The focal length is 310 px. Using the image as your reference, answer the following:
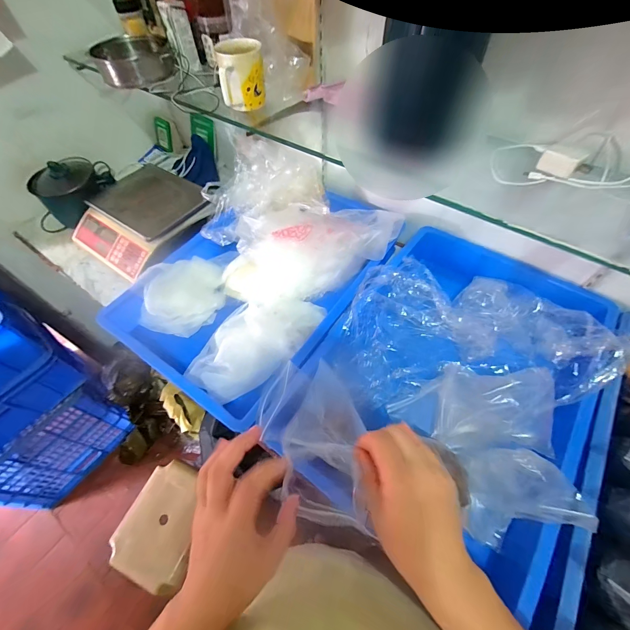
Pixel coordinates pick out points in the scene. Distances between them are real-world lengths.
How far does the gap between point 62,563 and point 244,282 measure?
1.157m

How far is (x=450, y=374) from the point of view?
57.7 cm

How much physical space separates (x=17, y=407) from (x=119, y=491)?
48.9cm

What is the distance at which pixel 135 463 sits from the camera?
3.833 feet

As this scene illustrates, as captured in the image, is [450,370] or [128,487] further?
[128,487]

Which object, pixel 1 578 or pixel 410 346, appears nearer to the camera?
pixel 410 346

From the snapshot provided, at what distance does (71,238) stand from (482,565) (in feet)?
3.854

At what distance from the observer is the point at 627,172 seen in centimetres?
45.2

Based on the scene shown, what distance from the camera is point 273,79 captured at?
2.002 feet

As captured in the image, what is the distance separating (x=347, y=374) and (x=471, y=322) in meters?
0.272

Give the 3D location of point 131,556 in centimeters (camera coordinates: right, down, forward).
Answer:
(-47.4, 62.4, 80.3)

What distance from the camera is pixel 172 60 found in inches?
27.73

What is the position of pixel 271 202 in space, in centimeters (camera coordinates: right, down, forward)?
(-10.6, -27.6, 76.1)

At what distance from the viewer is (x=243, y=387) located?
0.601m

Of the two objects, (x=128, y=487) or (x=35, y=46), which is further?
(x=128, y=487)

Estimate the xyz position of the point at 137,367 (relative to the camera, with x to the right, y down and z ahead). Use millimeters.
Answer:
(-720, 213, 1258)

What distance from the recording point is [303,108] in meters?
0.652

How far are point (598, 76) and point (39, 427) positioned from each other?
147.0cm

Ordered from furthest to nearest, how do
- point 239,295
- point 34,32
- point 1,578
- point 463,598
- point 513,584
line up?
point 1,578 → point 34,32 → point 239,295 → point 513,584 → point 463,598

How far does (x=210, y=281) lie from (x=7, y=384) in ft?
2.059

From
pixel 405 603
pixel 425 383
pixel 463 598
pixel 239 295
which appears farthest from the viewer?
pixel 239 295

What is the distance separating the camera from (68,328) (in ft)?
3.820

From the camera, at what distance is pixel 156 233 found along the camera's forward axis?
746mm
